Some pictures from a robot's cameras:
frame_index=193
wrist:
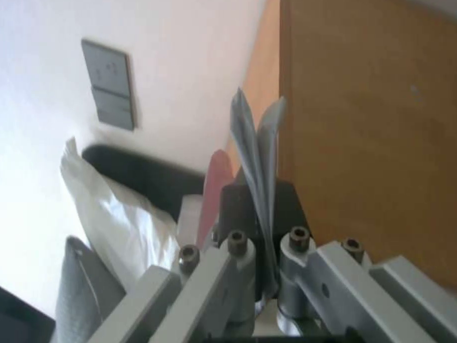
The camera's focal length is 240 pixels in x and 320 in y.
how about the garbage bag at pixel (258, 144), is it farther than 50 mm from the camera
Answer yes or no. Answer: Yes.
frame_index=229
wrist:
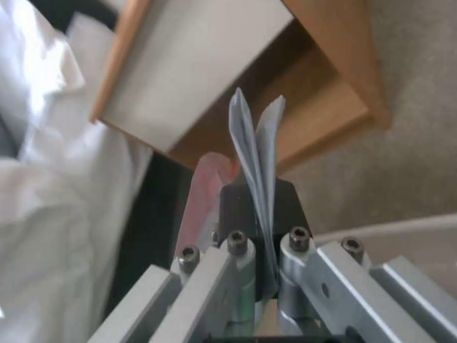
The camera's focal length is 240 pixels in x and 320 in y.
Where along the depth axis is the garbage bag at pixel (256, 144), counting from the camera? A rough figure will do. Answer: 119 mm.
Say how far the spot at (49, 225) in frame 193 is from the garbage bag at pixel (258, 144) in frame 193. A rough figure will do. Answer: 1211 mm.
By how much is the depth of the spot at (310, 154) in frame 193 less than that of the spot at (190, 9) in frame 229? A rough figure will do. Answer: 124 mm.
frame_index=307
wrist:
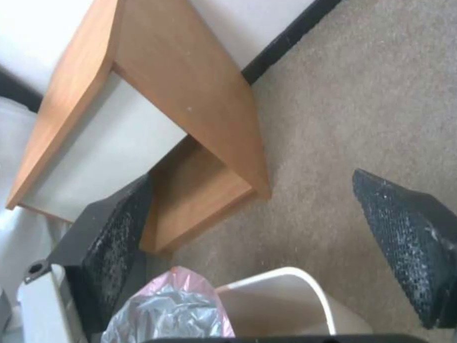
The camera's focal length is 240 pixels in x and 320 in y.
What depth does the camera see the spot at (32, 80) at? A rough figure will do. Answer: 711 mm.
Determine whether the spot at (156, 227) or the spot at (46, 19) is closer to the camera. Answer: The spot at (46, 19).
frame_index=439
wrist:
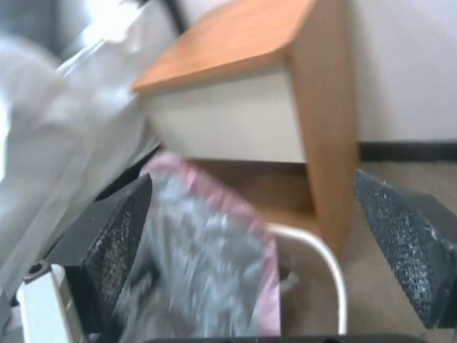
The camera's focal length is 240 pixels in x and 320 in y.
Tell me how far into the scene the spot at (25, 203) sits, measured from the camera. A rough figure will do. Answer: 355 mm.
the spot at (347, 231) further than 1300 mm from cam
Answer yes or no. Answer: No.
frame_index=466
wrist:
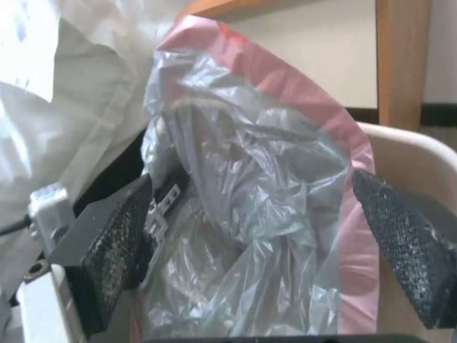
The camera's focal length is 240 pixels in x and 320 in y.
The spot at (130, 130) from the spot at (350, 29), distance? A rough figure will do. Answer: 357 mm.
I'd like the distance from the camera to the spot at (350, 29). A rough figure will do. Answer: 330 mm.
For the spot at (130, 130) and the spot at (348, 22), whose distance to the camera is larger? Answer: The spot at (130, 130).
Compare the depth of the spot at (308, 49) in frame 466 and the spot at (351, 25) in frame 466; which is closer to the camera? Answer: The spot at (351, 25) in frame 466.
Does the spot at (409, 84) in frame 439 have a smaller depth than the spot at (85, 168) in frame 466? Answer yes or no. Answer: No.
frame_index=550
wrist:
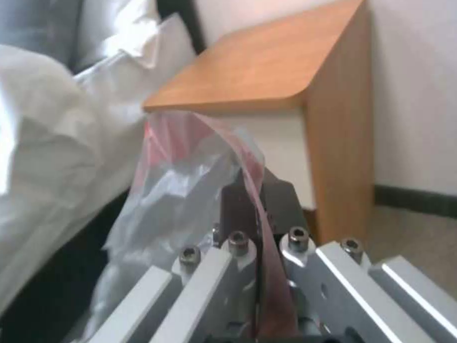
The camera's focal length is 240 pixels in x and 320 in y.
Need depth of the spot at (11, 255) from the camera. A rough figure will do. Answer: 337 mm.
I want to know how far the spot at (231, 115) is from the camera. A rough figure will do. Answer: 416 mm.
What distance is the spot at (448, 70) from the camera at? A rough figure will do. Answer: 500 mm.
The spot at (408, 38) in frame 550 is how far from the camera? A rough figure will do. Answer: 513 mm.
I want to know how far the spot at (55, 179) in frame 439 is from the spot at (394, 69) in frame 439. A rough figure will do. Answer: 753 mm.
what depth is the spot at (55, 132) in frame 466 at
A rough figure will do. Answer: 327 mm.
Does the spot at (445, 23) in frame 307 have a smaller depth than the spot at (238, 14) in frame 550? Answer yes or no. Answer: Yes.
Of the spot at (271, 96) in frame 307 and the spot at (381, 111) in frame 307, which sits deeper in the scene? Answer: The spot at (271, 96) in frame 307.
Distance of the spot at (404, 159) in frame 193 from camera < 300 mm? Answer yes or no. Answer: Yes.
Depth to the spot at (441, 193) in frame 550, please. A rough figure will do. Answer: 620 mm.
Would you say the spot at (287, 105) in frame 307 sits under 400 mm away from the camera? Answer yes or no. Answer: No.
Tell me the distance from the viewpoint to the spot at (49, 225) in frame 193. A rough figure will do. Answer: 1027 mm.
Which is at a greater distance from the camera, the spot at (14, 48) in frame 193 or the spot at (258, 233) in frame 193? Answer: The spot at (14, 48) in frame 193.
